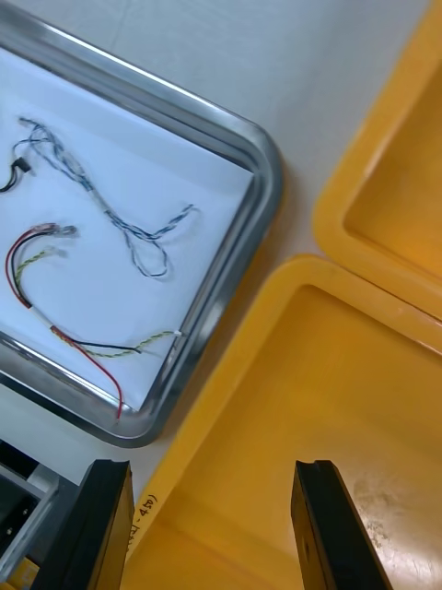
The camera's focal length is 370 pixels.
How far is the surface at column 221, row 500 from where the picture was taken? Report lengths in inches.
12.5 in

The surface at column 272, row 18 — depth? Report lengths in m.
0.222 m

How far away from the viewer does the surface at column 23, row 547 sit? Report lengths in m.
0.554 m

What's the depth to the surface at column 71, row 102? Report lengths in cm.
25.6 cm

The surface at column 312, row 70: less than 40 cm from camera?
yes

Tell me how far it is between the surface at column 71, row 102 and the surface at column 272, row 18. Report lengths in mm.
145 mm

